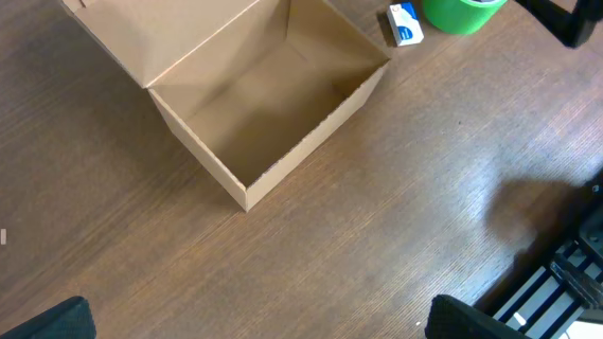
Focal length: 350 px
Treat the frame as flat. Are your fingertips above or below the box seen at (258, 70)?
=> Below
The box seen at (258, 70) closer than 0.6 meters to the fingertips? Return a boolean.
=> True
